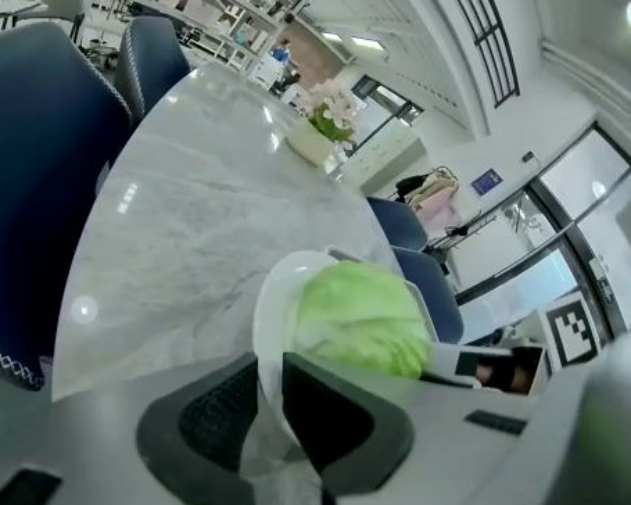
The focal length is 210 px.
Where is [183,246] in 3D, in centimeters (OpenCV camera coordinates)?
(-11.6, -0.6, 16.3)

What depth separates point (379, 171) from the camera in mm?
3779

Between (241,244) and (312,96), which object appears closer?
(241,244)

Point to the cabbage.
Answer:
(359,317)

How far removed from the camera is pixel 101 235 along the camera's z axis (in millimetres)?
109

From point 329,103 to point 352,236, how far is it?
1.005 feet

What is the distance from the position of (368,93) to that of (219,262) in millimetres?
6368

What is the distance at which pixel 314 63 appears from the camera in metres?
4.701

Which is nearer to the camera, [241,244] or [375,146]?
[241,244]

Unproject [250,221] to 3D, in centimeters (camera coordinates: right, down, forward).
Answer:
(-7.9, -3.9, 24.8)

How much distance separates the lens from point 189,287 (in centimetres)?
14.6

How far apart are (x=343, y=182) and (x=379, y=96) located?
5.708m

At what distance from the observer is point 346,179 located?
2.436 ft

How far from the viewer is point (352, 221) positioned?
0.530 meters

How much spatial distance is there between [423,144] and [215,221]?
4.314 meters

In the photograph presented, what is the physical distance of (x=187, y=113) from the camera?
0.280 m

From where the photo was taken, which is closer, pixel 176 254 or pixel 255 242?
pixel 176 254

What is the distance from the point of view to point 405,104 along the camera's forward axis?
13.774ft
